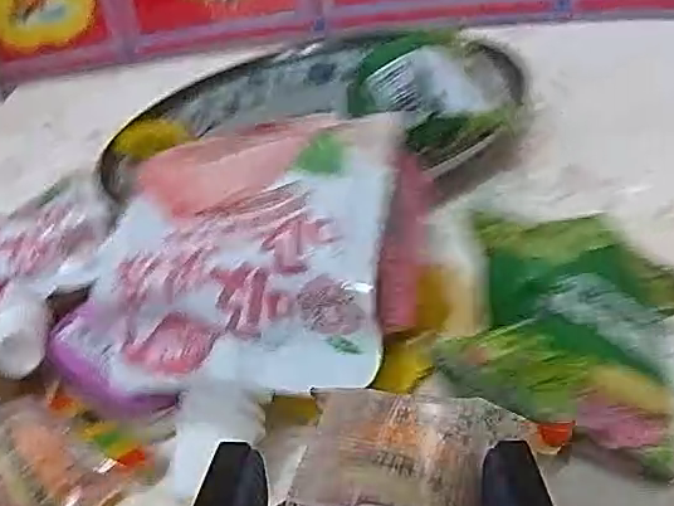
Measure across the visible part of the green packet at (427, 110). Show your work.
Actual size ≈ 4.6 cm
Edges: (376, 44), (459, 150)
Size in the image = √((459 - 376)² + (150 - 44)²) = 135 px
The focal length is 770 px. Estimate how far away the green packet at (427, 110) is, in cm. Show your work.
Depth = focal length × actual size / size in the image = 770 × 4.6 / 135 = 26.2 cm
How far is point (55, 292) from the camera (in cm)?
21.5
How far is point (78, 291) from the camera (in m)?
0.22
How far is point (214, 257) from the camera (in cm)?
16.6
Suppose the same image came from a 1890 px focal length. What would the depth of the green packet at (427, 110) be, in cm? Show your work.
Depth = focal length × actual size / size in the image = 1890 × 4.6 / 135 = 64.4 cm
